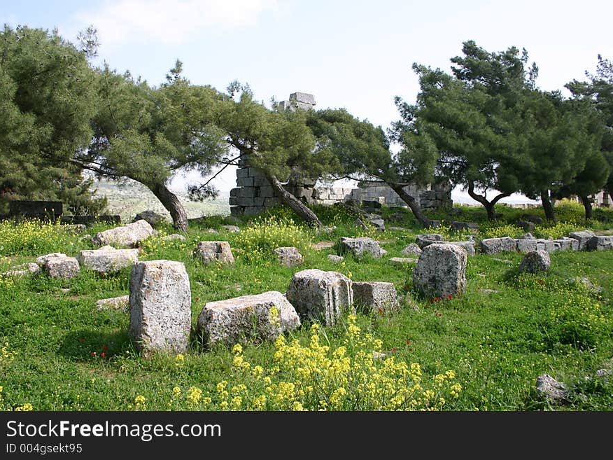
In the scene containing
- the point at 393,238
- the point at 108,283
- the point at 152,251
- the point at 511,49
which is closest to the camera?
the point at 108,283

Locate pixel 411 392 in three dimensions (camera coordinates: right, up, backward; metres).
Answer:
(0.98, -1.51, -4.68)

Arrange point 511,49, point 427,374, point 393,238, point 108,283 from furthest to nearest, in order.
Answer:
1. point 511,49
2. point 393,238
3. point 108,283
4. point 427,374

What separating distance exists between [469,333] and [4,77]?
13876mm

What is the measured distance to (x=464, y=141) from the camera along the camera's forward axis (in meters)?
21.8

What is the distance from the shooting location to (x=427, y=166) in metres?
19.5

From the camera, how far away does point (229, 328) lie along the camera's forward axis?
6.37 metres

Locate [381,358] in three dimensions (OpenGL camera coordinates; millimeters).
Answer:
(908, -1561, -6125)

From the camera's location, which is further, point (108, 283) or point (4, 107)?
point (4, 107)

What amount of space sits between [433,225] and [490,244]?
5.71 metres

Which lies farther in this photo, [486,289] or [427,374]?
[486,289]

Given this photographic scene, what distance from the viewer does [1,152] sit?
14711mm

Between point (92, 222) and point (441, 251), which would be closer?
point (441, 251)

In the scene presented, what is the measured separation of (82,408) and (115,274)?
4.80 m

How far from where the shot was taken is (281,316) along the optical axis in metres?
6.71

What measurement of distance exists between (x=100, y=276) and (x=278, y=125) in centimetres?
993

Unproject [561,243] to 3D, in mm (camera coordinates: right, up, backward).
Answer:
(8092, -422, -15946)

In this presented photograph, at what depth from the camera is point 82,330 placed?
684cm

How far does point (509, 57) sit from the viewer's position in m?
27.2

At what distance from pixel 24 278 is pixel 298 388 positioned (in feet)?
21.3

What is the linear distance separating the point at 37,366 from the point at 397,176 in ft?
52.7

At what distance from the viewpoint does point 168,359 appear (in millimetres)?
5906

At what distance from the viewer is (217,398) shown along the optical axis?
16.5 feet
